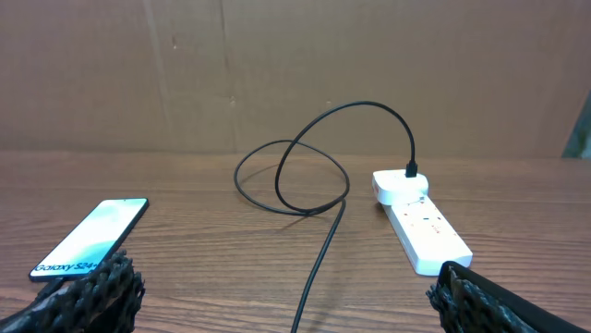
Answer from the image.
Say whether the arm needs to shift left or right to align with the phone. -> I'd say left.
Please estimate the fingertips' distance from the small elongated white power strip. -> 11.5 in away.
How far does the hand have to reach forward to get level with the phone? -> About 9.3 in along the axis.
